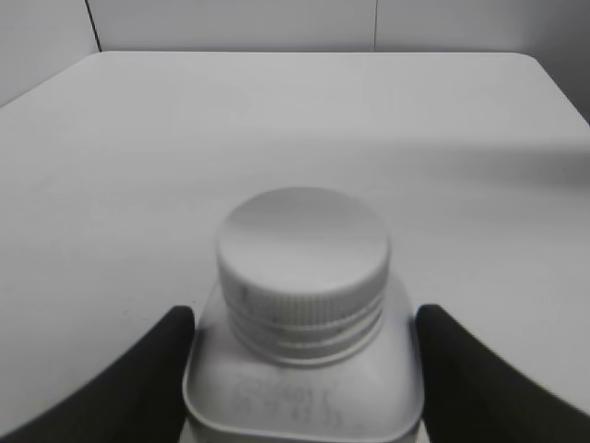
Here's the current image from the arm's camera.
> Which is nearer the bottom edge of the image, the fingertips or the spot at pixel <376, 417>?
the spot at pixel <376, 417>
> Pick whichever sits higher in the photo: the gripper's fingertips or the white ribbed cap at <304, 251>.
the white ribbed cap at <304, 251>
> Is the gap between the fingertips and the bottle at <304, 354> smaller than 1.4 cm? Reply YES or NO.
NO
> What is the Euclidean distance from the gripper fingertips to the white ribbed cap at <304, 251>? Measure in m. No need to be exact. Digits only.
0.04
